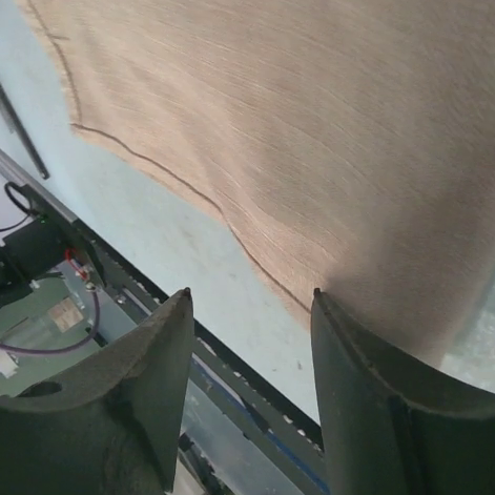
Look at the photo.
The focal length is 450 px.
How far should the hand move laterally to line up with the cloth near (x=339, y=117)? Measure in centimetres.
2.3 centimetres right.
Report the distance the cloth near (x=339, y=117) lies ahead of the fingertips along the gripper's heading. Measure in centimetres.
1.7 centimetres.
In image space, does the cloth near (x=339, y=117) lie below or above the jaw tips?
Above.
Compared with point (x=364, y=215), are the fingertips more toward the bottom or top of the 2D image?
Bottom.
